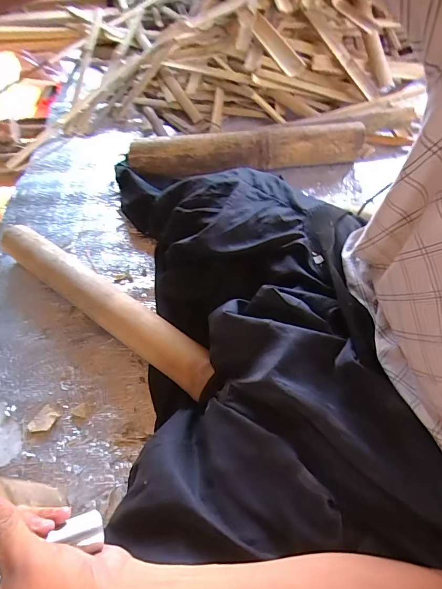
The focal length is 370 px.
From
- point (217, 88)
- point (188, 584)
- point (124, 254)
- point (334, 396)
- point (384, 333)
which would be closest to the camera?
point (188, 584)

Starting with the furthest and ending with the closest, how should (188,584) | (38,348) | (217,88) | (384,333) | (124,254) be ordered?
(217,88)
(124,254)
(38,348)
(384,333)
(188,584)

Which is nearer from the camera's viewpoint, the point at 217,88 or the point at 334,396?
the point at 334,396

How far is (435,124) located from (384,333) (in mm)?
249

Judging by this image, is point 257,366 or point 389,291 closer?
point 389,291

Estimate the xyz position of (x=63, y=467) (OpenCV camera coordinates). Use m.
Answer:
(-0.227, 0.249, 0.527)

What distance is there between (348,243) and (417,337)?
23.5 cm

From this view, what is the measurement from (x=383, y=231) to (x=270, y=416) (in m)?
0.212

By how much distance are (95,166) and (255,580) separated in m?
0.929

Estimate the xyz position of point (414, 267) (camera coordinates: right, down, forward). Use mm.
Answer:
(153, -21, 288)

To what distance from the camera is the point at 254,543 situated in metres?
0.329

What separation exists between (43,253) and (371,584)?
2.169ft

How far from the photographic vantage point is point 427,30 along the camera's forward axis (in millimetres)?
204

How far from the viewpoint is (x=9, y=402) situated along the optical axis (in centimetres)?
58.1

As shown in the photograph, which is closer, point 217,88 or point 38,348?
point 38,348

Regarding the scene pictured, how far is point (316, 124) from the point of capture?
2.714 feet

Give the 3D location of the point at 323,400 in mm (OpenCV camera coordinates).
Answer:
(103, 107, 370)

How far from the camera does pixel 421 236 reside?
0.885ft

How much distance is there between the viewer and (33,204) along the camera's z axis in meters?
0.851

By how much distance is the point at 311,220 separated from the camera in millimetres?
560

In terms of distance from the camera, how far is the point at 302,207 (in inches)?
22.69

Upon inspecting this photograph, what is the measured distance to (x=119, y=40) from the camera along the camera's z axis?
113.1cm

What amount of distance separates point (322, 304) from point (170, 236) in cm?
30.3
